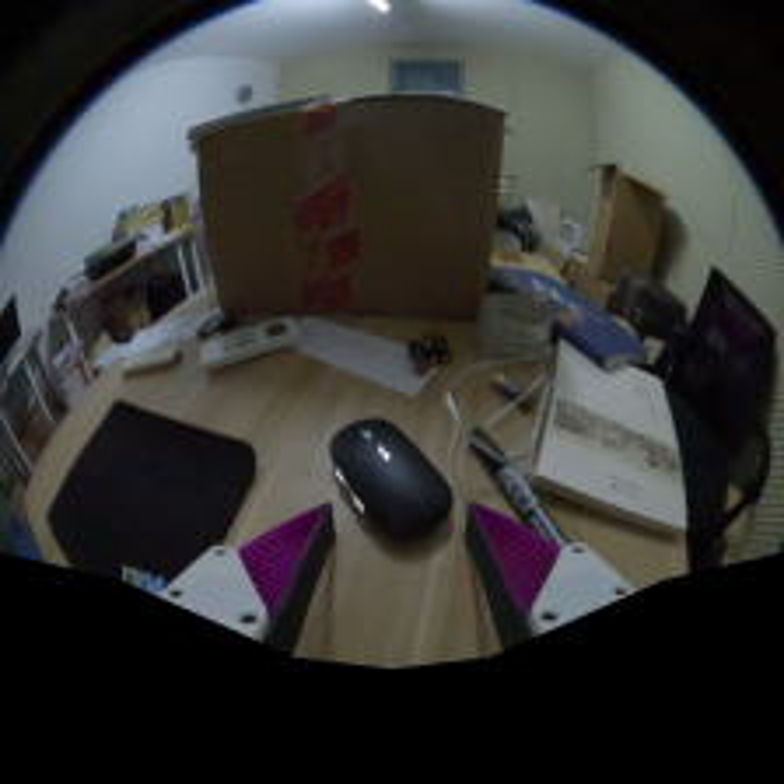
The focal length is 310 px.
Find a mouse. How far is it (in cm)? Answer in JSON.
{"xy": [386, 477], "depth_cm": 18.6}
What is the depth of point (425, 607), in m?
0.148
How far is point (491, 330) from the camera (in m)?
0.335
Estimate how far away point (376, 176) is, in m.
0.289
